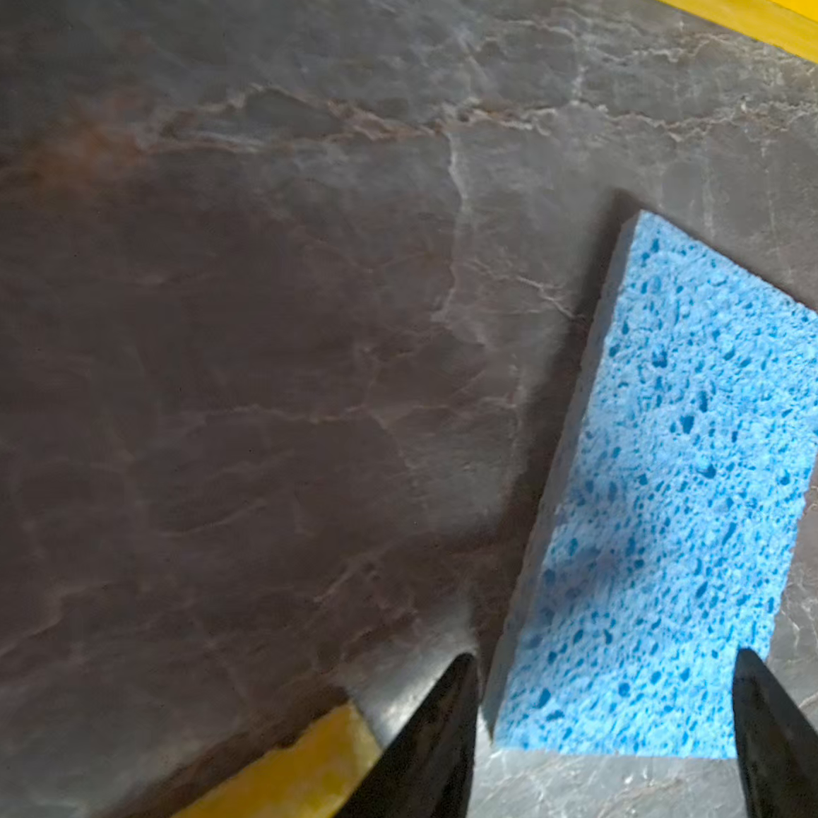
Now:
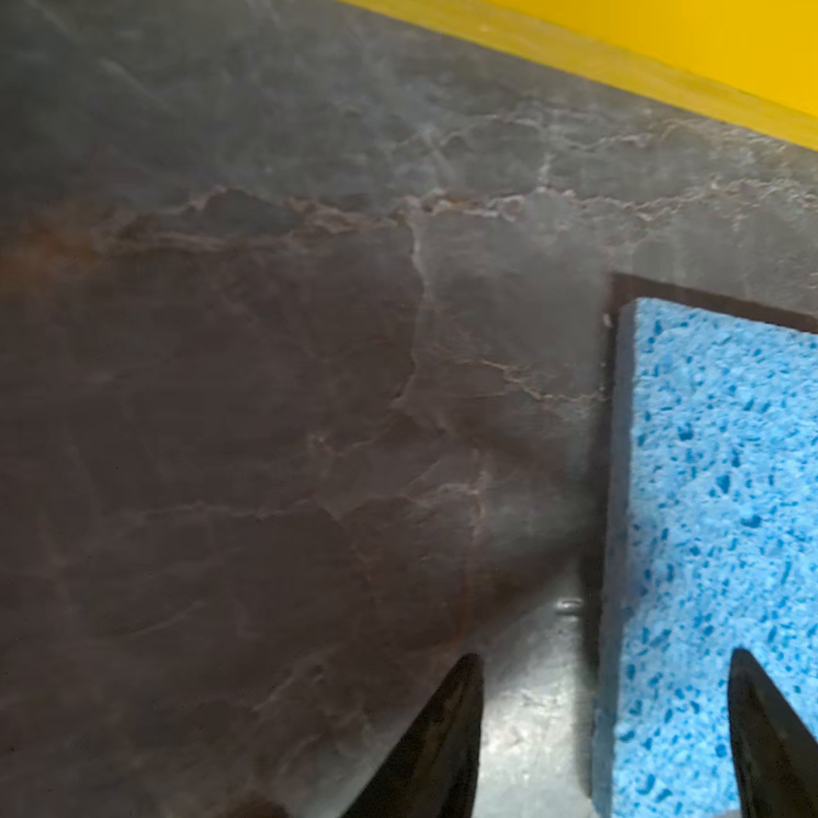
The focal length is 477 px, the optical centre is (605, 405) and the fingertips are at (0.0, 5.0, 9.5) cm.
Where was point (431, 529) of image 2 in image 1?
[472, 440]
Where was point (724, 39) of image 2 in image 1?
out of view
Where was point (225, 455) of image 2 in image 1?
[276, 361]
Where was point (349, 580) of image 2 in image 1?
[397, 485]
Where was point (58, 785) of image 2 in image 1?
[142, 662]
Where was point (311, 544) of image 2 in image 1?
[361, 451]
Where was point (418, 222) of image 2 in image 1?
[454, 132]
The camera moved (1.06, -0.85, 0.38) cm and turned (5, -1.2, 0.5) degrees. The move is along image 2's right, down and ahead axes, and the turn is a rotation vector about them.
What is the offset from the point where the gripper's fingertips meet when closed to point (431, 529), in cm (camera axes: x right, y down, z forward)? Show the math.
Same point in image 1: (472, 440)
Lens distortion: small
Without the rotation = (472, 440) rotated by (-5, 1.2, -0.5) degrees = (482, 483)
Parallax in x = 482 − 431 = 51 px
Pixels from centre = 482 − 605 = -123 px
Depth = (focal length × move right − pixels from centre × move ahead) ÷ parallax = (477 × 1.06 − (-123) × 0.38) ÷ 51 = (505.62 − (-46.74)) ÷ 51 = 552.36 ÷ 51 = 10.8 cm
Right of the camera ≈ -4.0 cm
Down from the camera ≈ 2.6 cm
From the fingertips = (right, down, depth) − fingertips = (-4.0, 2.6, 10.8) − (0.0, 5.0, 9.5) = (-4.0, -2.4, 1.3) cm
Between the fingers? no
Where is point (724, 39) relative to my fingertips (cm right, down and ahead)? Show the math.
Same point in image 1: out of view, so can't triangulate
Estimated depth ≈ 13.1 cm
Right of the camera ≈ 3.3 cm
Down from the camera ≈ -9.4 cm
From the fingertips = (right, down, depth) − fingertips = (3.3, -9.4, 13.1) − (0.0, 5.0, 9.5) = (3.3, -14.4, 3.6) cm
Between the fingers? no
